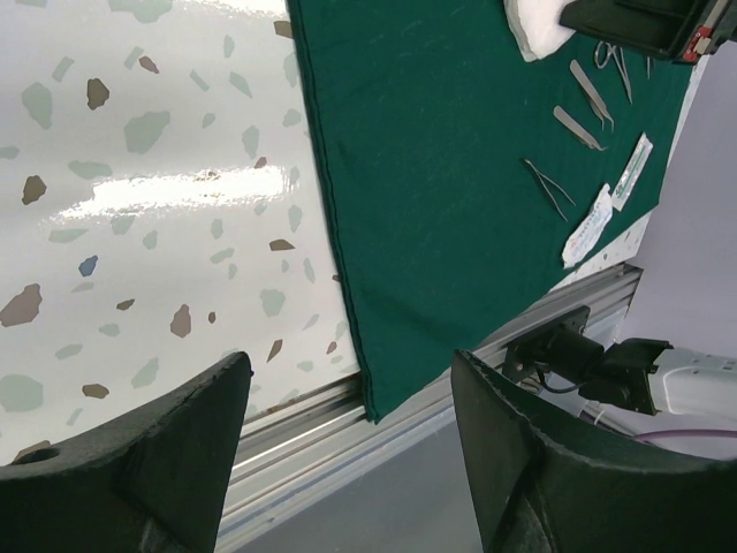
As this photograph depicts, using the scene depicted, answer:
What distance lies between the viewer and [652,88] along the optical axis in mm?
532

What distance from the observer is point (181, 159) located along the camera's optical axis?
8.71 inches

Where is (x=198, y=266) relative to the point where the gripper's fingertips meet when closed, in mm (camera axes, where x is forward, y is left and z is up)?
(101, 91, 32)

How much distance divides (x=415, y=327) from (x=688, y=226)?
57.4 cm

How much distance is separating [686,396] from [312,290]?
41.9 centimetres

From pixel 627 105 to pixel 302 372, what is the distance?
1.524 ft

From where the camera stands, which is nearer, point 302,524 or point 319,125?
point 319,125

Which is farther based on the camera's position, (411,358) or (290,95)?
(411,358)

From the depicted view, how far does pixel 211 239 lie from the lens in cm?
24.8

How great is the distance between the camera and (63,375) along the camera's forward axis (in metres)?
0.225

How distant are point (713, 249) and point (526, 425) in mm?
788

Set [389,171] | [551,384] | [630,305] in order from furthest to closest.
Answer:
[630,305]
[551,384]
[389,171]

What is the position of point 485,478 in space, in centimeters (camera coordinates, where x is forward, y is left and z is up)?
(10.7, -2.6, -4.8)

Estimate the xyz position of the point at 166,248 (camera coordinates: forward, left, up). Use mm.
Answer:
(234, 110, 17)

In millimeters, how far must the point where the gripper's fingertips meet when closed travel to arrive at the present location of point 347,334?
204

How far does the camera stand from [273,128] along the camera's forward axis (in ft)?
0.808

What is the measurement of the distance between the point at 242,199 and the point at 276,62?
0.245 feet

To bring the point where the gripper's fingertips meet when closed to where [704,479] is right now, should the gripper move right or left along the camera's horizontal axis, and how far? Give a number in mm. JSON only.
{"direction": "right", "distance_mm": 40}

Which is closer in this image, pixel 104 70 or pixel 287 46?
pixel 104 70

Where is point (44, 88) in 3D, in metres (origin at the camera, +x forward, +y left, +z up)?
(0.177, 0.132, 0.077)

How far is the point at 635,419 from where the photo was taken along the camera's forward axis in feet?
2.697

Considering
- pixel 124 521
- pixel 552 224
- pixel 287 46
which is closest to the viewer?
pixel 124 521

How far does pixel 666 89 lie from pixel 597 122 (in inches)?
6.68

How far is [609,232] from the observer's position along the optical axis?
615mm

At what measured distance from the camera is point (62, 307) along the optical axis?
21.2 centimetres

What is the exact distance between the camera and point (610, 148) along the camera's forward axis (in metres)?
0.519

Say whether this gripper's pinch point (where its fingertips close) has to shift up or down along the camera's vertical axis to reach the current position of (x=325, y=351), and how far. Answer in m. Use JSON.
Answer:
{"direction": "down", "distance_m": 0.030}
